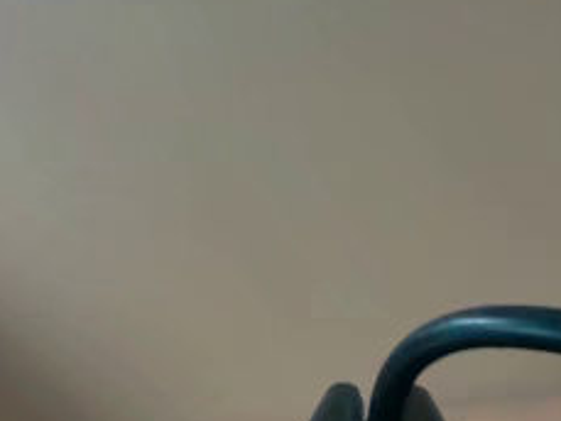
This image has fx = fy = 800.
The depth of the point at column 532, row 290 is 63 centimetres.
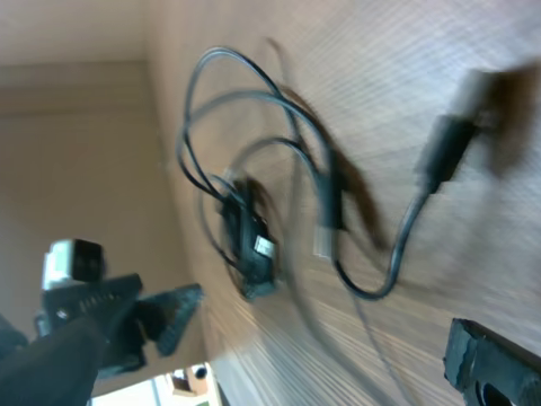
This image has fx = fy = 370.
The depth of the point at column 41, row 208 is 84 centimetres.
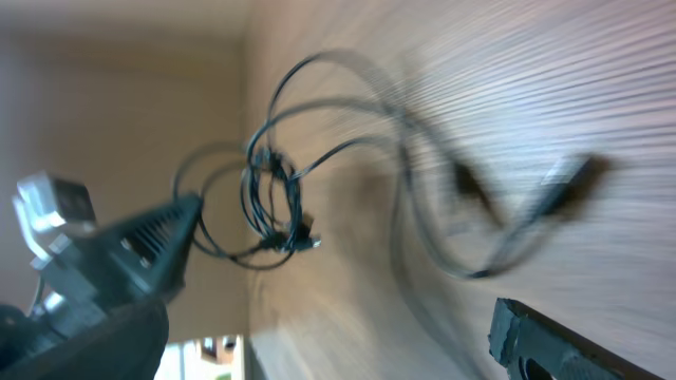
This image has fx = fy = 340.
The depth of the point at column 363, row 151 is 29 centimetres.
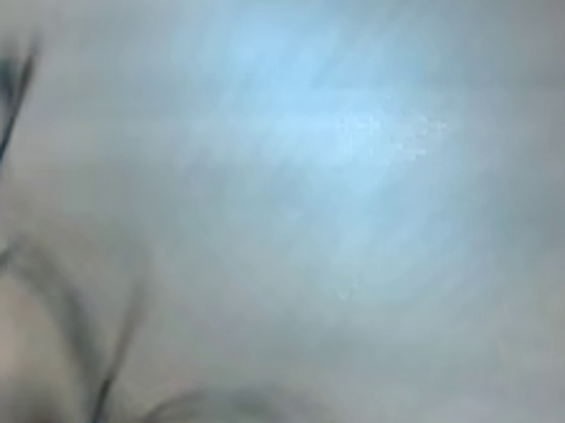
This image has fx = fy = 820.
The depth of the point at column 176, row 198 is 38 centimetres.
